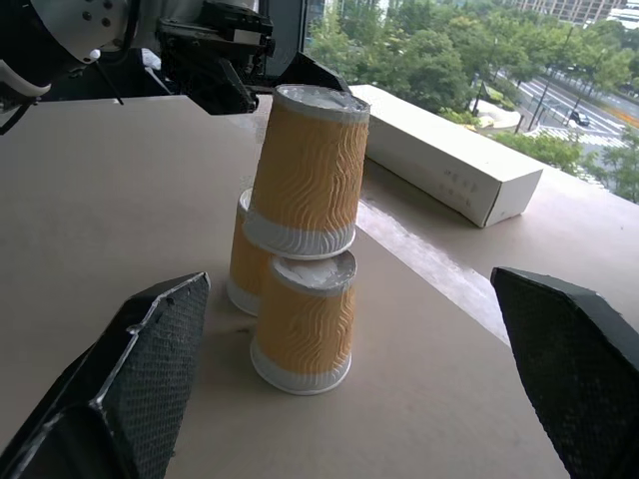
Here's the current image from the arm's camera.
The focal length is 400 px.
the depth at the pyramid at column 305, row 250? No need to be exact.
Answer: About 231 mm
in the picture how much farther away the point at column 235, row 244 is than the point at column 318, row 406
No need to be exact.
Answer: About 59 mm
Say how far the point at column 318, row 406 is from the pyramid at column 305, row 250. No need to be exact.
Answer: About 100 mm
Does the point at column 299, row 140 appear closer to the camera than the point at column 187, row 334 in this picture?
Answer: Nope
